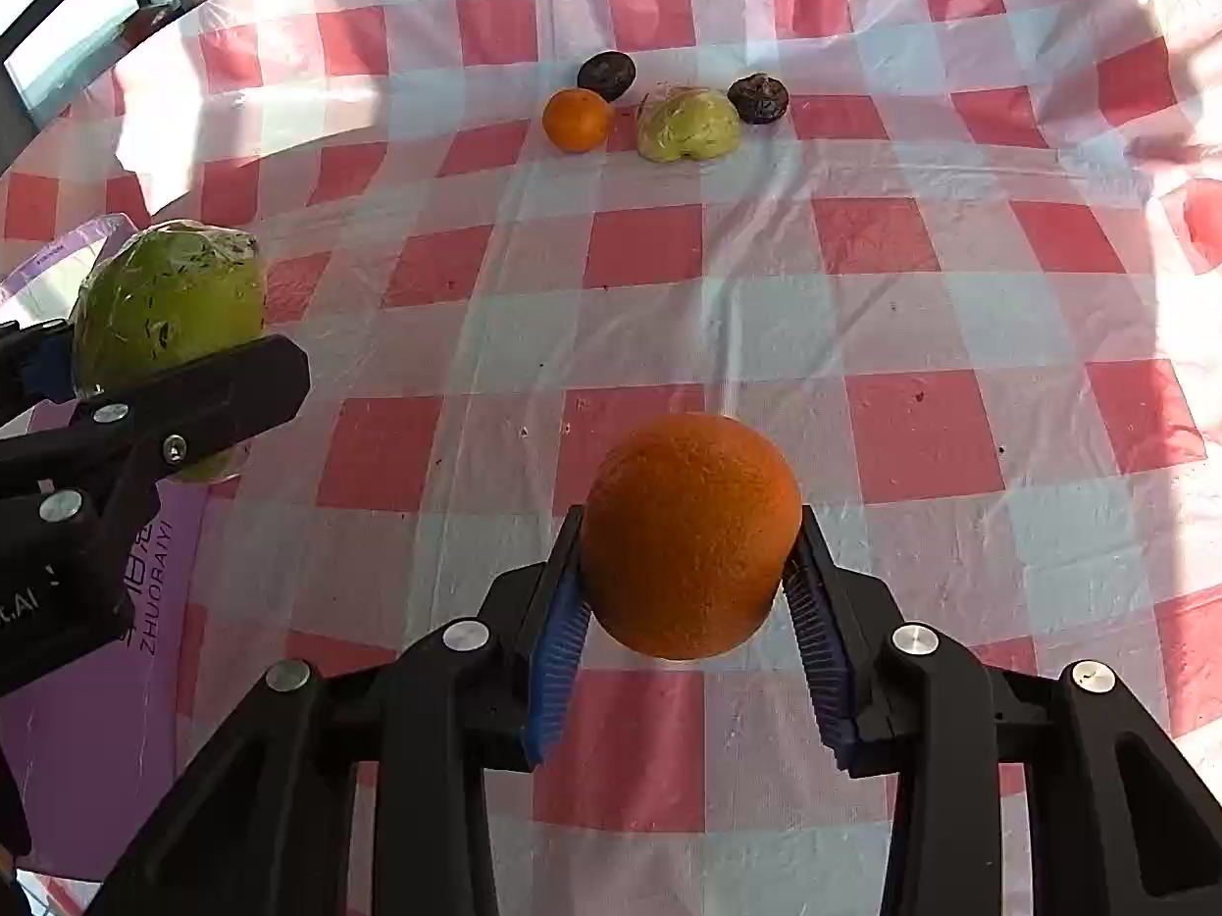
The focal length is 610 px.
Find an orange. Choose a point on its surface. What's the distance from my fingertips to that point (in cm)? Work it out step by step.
Where the fingertips would meet: pixel (692, 544), depth: about 12.9 cm
Orange: pixel (692, 505), depth: about 9.5 cm
Ahead = object depth - fingertip depth = 9.5 - 12.9 = -3.4 cm
Right of the fingertips: about 0.0 cm
Down from the fingertips: about -1.6 cm
Straight-line distance = sqrt(ahead^2 + right^2 + down^2) = sqrt((-3.4)^2 + 0.0^2 + (-1.6)^2) = 3.8 cm
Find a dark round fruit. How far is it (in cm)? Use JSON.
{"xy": [611, 72], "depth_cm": 35.8}
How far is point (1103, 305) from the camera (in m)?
0.24
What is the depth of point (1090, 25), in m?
0.27
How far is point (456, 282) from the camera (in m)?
0.29
